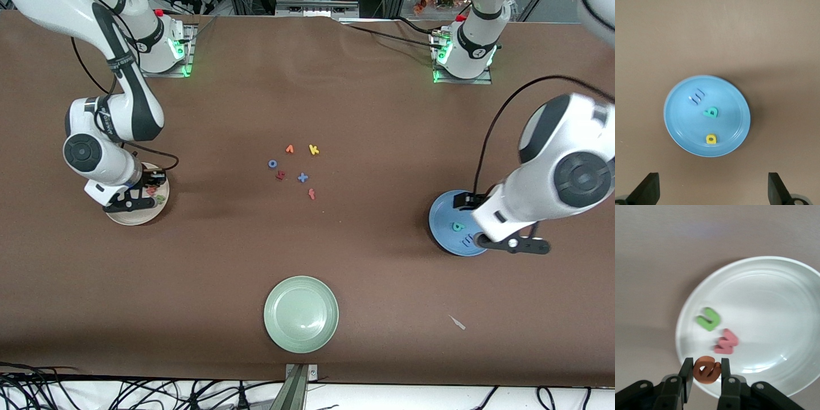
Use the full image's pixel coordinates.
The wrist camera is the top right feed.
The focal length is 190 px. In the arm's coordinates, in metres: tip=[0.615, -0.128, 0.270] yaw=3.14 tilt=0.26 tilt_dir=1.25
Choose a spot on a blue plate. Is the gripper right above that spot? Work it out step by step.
Blue plate: at (682, 128)
Spot straight below the gripper: (730, 95)
Offset right in the image: about -0.120 m
Offset up in the image: about -0.083 m
Image right, in the arm's axes = (cos(yaw), sin(yaw)) = (cos(3.14), sin(3.14)) = (-1.000, 0.002)
Image up, in the arm's axes = (-sin(yaw), cos(yaw)) = (-0.002, -1.000)
Move = offset right * image right + offset up * image up = -0.120 * (-1.000, 0.002) + (-0.083) * (-0.002, -1.000) = (0.120, 0.083) m
Target = tip + move = (0.615, -0.128) + (0.120, 0.083) = (0.735, -0.045) m
Distance to move = sqrt(0.120^2 + 0.083^2) = 0.146 m
Lined up (within 0.02 m)? 0.146 >= 0.02, so no
